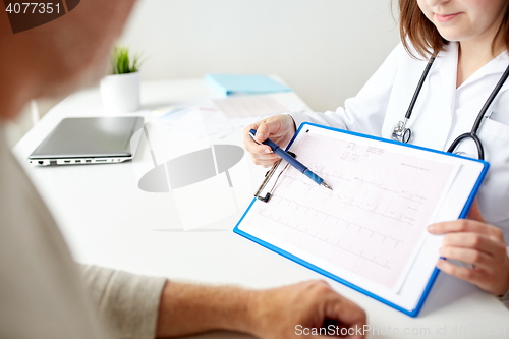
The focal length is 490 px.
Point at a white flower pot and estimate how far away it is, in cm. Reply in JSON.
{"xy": [120, 93], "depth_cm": 143.3}
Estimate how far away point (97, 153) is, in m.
1.091
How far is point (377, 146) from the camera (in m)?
0.830
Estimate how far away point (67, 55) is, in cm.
52.6
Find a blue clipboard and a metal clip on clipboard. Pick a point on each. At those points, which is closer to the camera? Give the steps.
Blue clipboard: at (339, 279), depth ≈ 73.0 cm
Metal clip on clipboard: at (269, 179), depth ≈ 89.8 cm
Compare the depths: 73.0 < 89.8
Closer to the camera: blue clipboard
